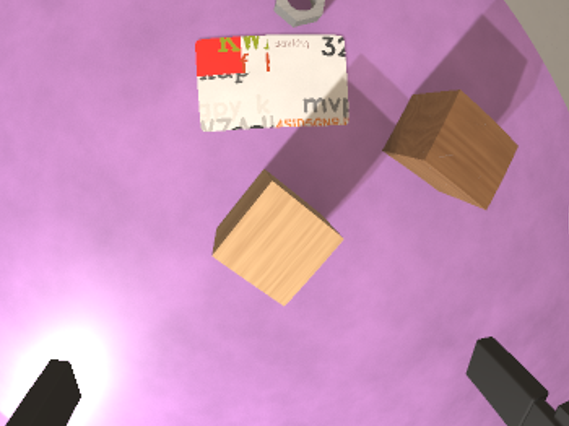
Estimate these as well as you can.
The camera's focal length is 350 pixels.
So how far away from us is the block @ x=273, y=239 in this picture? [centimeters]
About 16.6 centimeters.

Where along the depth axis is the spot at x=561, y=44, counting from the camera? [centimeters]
About 95.9 centimeters from the camera.

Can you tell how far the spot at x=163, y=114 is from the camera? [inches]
That's 7.4 inches.

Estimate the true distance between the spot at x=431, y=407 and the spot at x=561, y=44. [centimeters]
Looks like 141.5 centimeters.

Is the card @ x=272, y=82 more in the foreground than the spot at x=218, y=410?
yep

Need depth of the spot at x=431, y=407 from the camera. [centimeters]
About 27.7 centimeters.

